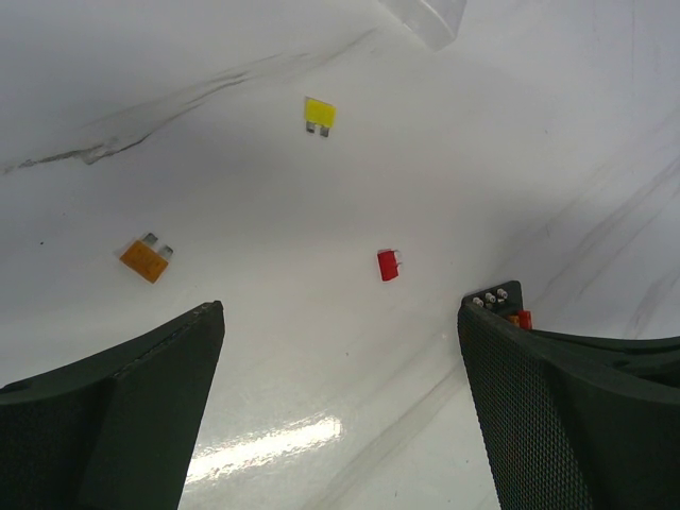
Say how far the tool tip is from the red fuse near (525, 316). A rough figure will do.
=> 9 inches.
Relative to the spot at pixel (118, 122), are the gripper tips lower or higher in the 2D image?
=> Lower.
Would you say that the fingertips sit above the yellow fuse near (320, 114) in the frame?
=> No.
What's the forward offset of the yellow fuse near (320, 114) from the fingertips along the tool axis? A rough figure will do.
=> 6 inches.
